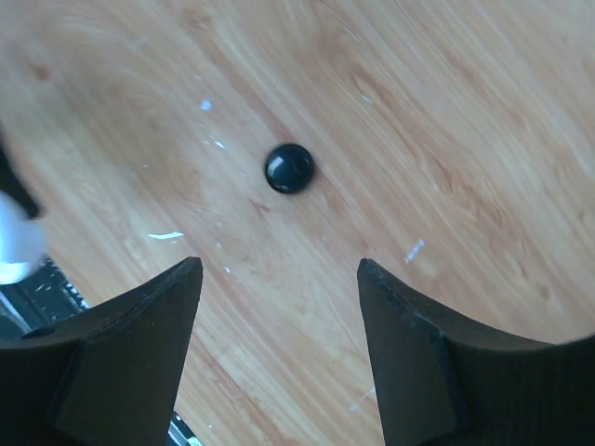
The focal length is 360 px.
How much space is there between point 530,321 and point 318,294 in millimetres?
212

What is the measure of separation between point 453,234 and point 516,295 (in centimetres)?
8.8

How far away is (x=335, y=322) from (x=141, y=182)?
0.790 ft

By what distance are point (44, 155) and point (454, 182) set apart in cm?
41.4

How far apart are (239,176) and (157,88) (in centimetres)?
12.1

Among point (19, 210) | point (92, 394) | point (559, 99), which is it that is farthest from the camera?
point (559, 99)

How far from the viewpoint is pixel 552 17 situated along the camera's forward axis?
0.34m

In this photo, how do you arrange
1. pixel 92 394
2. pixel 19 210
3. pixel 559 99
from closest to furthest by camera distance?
1. pixel 92 394
2. pixel 19 210
3. pixel 559 99

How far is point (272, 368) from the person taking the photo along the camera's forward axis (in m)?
0.37

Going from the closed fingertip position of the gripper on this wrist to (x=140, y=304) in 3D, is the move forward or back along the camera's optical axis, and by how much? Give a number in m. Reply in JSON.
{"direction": "back", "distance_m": 0.053}

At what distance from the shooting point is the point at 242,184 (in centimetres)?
36.0

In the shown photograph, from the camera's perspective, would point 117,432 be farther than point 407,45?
No

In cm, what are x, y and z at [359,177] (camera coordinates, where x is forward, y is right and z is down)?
(35.6, 6.3, -4.2)

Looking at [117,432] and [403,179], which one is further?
[403,179]

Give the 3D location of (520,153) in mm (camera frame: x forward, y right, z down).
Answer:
(350, 220, -65)

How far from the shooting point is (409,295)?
10.5cm

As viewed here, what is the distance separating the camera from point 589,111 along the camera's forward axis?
1.134ft

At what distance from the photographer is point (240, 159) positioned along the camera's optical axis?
0.36 m

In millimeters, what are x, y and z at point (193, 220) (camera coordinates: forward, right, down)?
(364, -101, 0)

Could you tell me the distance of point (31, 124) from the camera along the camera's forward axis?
366 mm

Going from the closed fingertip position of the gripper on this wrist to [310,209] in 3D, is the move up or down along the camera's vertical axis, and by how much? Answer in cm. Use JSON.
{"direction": "up", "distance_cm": 3.1}

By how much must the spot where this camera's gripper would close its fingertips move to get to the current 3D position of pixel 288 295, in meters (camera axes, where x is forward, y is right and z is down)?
(0.214, 0.000, 0.055)

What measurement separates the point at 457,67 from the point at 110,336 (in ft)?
1.24

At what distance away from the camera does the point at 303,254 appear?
361mm

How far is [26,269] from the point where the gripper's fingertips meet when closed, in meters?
0.11

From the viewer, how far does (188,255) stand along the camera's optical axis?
365 millimetres

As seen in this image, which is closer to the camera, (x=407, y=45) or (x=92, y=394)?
(x=92, y=394)
